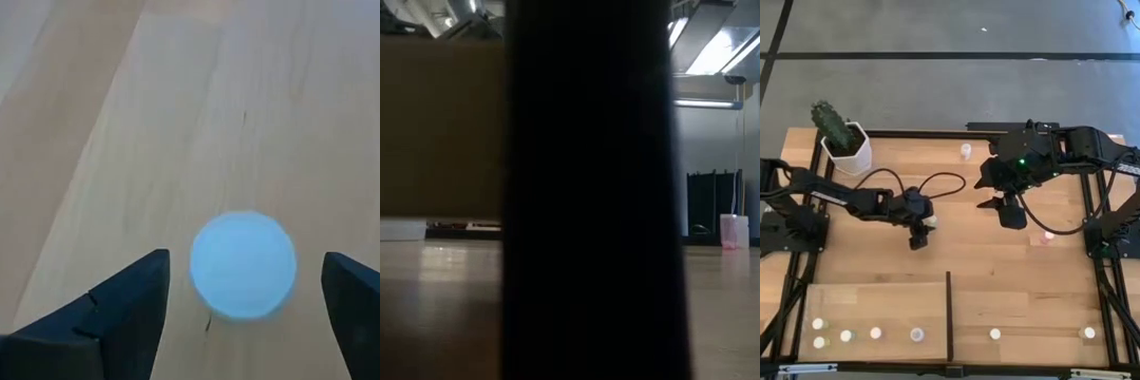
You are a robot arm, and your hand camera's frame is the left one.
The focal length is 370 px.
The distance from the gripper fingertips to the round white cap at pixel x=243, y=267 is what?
26 mm.
